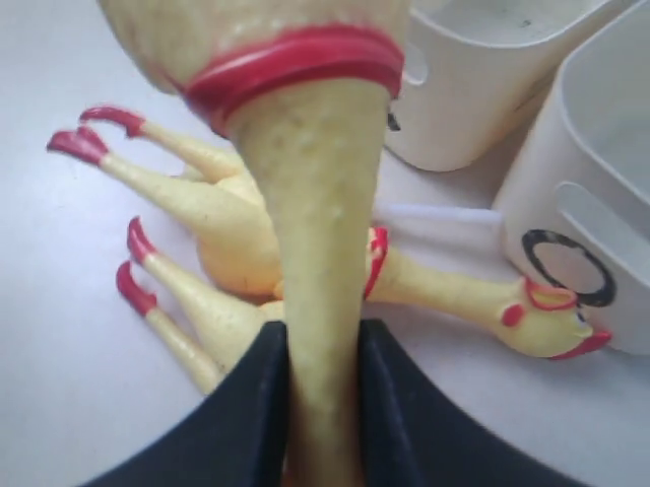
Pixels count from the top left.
Q1. What is the Euclidean distance between the spot at pixel (130, 103) and the long yellow rubber chicken at (320, 224) in mm?
A1. roughly 407 mm

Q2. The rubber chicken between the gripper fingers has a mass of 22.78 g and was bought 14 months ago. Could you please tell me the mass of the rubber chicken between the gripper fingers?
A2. The rubber chicken between the gripper fingers has a mass of 22.78 g.

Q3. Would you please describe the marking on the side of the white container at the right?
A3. It has a thick, dark ring marked on its side.

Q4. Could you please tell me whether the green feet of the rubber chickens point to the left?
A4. They point left, but they're red.

Q5. The long yellow rubber chicken at (320, 224) is it farther from camera than the spot at pixel (205, 222)? (Y/N)
A5. N

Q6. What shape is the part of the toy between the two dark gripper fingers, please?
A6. Long and roughly cylindrical

